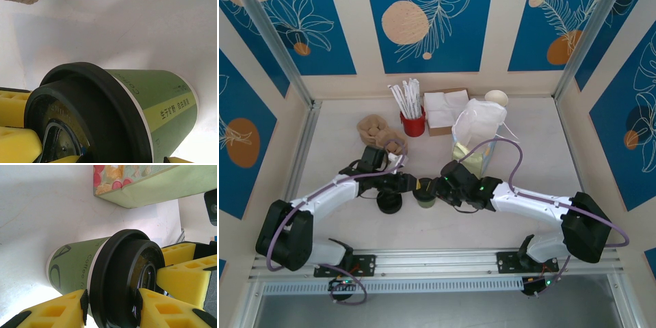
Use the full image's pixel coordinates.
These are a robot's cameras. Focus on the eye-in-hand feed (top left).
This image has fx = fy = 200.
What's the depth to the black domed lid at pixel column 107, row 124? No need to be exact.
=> The image puts the black domed lid at pixel column 107, row 124 at a depth of 3 inches.
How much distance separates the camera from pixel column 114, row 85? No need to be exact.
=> The range from the camera to pixel column 114, row 85 is 4 inches.
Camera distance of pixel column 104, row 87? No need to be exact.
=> Pixel column 104, row 87 has a depth from the camera of 4 inches.
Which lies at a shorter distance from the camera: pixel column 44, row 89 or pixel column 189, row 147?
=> Between pixel column 44, row 89 and pixel column 189, row 147, the lens is nearest to pixel column 44, row 89.
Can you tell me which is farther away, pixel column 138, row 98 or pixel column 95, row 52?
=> From the camera's viewpoint, the farther of pixel column 138, row 98 and pixel column 95, row 52 is pixel column 95, row 52.
